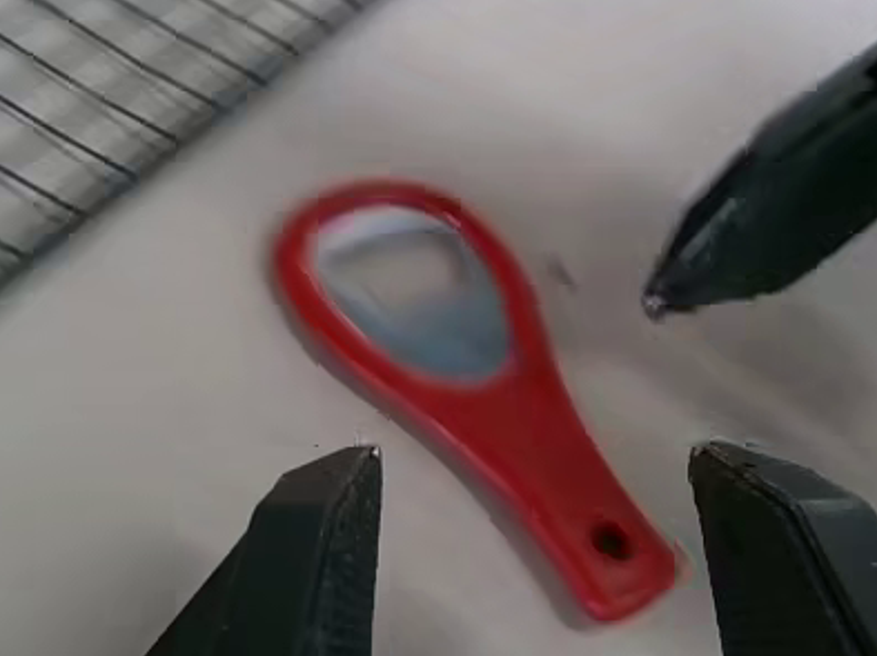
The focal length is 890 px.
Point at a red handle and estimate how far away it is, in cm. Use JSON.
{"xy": [513, 423], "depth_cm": 14.1}
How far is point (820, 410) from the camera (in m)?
0.163
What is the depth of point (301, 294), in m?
0.144
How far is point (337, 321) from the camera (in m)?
0.143
